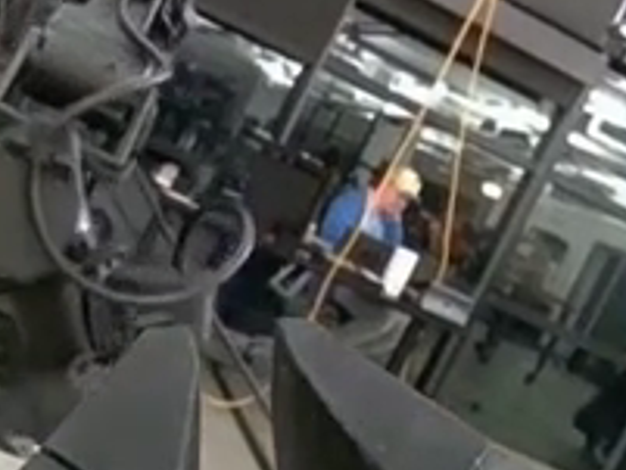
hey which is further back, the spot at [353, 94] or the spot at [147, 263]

the spot at [353, 94]

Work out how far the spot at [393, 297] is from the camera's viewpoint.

about 4.79 m

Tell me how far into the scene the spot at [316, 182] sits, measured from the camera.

about 4.73 m

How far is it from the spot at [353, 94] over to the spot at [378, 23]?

about 0.35 m

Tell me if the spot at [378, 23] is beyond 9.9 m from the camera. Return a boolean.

false

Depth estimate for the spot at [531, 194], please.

about 5.04 m

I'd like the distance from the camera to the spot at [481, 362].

about 5.02 m

